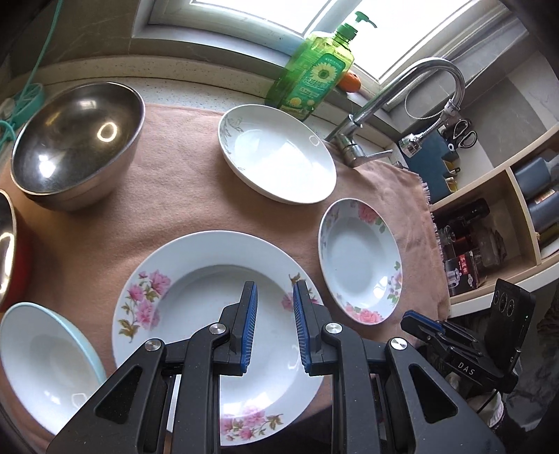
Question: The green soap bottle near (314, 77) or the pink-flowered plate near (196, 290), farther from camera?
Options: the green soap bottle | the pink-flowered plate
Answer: the green soap bottle

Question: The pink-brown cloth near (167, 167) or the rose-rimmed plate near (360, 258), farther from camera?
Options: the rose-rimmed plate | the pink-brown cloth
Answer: the rose-rimmed plate

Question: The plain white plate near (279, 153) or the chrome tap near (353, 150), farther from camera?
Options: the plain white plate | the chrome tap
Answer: the chrome tap

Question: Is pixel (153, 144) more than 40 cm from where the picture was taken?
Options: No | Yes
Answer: No

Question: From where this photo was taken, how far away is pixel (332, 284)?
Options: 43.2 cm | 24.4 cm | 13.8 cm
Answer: 24.4 cm

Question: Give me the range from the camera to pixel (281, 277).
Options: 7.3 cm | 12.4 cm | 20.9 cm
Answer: 20.9 cm

